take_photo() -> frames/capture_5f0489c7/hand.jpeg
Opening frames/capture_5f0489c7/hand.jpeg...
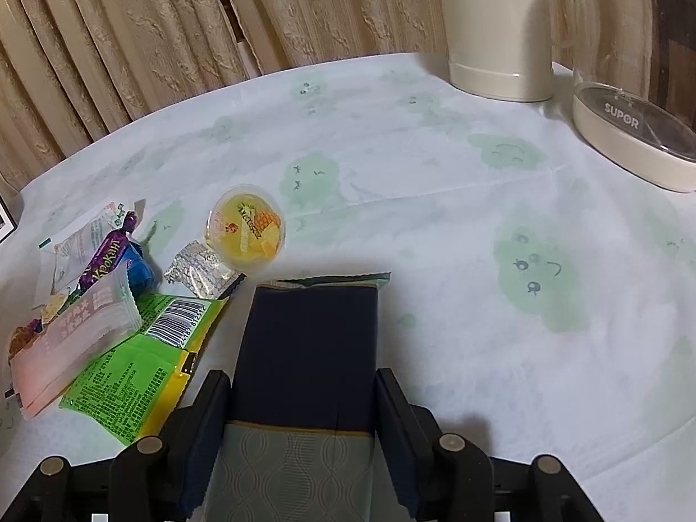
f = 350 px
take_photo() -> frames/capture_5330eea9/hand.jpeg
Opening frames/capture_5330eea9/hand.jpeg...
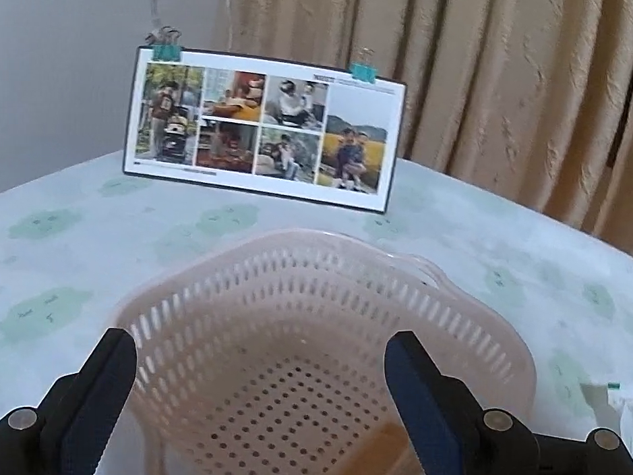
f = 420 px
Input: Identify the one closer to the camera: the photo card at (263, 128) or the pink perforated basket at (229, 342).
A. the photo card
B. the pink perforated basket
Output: B
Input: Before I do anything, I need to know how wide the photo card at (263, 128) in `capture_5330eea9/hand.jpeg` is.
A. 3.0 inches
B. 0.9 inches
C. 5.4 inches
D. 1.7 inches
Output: C
